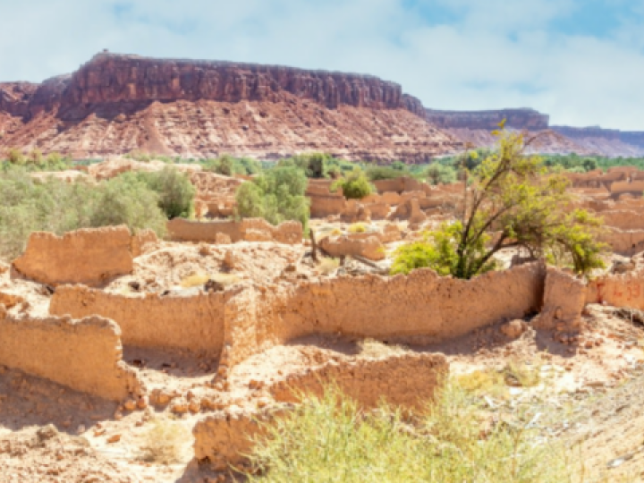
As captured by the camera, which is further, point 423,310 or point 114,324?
point 423,310

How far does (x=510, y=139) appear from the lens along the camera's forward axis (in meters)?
12.8

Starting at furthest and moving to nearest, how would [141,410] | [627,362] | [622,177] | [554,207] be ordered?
[622,177] > [554,207] > [627,362] > [141,410]

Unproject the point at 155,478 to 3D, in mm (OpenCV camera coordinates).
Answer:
(-1642, 2338, 6054)

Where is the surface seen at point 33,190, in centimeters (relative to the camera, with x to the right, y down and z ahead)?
(-1160, -207, 2468)

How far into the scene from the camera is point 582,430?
6222mm

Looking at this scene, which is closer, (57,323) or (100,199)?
(57,323)

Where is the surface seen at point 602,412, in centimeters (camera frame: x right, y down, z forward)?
(315, 193, 697)

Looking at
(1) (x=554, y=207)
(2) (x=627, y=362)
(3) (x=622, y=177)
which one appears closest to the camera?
(2) (x=627, y=362)

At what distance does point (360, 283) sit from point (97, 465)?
18.3 ft

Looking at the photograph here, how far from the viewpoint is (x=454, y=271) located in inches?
503

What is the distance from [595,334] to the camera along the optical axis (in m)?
10.3

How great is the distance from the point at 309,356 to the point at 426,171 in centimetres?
4862

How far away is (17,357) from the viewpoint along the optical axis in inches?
328

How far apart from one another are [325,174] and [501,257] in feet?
112

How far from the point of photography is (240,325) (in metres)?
9.05

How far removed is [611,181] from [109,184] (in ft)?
108

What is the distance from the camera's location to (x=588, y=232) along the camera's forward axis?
1331 centimetres

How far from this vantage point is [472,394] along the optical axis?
22.1 feet

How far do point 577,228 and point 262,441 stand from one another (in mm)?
9348

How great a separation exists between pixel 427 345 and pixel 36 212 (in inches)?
576

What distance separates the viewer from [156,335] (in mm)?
9591

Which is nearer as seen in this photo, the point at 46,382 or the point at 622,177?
the point at 46,382
